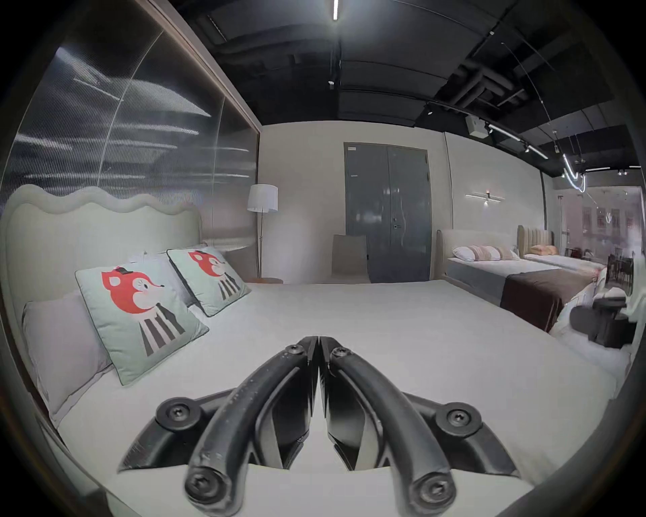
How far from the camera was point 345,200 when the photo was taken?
9.200ft

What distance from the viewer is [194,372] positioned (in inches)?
15.73

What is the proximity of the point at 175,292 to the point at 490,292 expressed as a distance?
2.65 metres

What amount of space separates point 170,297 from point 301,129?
309.0cm

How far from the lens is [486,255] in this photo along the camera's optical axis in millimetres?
2239

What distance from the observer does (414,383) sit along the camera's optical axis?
0.38 meters

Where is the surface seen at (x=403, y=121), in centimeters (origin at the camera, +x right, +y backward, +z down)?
(132.4, -247.6, -228.0)

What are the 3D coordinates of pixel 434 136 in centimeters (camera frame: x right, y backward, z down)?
(199.4, -260.7, -219.7)

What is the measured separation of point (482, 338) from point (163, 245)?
1699 mm

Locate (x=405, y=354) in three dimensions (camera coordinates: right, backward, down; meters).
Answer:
(0.254, -0.513, 0.301)

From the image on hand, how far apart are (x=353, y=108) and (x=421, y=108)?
1.04 metres

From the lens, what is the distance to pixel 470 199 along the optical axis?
270.3cm

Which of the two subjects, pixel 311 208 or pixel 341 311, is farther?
pixel 311 208

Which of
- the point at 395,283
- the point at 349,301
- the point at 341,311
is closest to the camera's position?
the point at 341,311

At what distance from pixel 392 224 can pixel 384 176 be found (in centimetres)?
77.2

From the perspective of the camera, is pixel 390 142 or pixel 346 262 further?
pixel 390 142

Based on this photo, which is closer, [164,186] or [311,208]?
[164,186]

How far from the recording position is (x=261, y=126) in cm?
261.3

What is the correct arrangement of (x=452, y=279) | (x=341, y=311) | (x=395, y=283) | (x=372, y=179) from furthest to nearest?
(x=372, y=179) → (x=452, y=279) → (x=395, y=283) → (x=341, y=311)

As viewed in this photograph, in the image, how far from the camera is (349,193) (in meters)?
2.79

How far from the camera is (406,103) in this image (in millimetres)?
1989

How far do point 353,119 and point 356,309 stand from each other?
3.06 meters

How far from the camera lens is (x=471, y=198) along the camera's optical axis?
2.70 meters
